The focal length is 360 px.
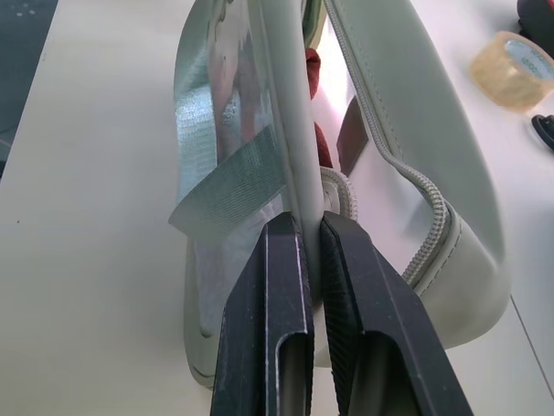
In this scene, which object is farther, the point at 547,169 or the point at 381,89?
the point at 547,169

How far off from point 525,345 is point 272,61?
30.5 cm

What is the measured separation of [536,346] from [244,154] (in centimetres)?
30.4

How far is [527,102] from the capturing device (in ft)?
1.476

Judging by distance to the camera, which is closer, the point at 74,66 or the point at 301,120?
the point at 301,120

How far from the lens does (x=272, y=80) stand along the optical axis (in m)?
0.100

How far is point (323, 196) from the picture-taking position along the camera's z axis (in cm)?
9.2

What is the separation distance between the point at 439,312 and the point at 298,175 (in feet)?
0.166

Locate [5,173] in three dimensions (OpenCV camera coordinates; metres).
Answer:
(-0.167, -0.021, 0.218)

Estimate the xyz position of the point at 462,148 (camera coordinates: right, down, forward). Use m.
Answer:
(0.058, -0.019, 0.115)

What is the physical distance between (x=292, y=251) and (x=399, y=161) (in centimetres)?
5.4

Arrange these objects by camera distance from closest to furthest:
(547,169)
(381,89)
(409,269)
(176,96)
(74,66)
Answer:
(409,269), (381,89), (176,96), (74,66), (547,169)

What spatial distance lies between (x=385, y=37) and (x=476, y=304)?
0.093 m

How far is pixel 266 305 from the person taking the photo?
0.062 m

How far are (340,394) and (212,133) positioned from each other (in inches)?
5.36

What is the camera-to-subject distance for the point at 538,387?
0.882 feet

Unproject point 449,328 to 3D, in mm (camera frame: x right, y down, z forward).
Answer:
(47, 33, 98)

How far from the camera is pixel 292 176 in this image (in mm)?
92

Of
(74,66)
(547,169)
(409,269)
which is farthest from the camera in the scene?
(547,169)

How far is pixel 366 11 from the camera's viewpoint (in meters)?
0.134

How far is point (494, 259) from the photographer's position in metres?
0.098

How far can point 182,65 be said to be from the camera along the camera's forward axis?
0.639 ft

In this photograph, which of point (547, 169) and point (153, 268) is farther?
point (547, 169)
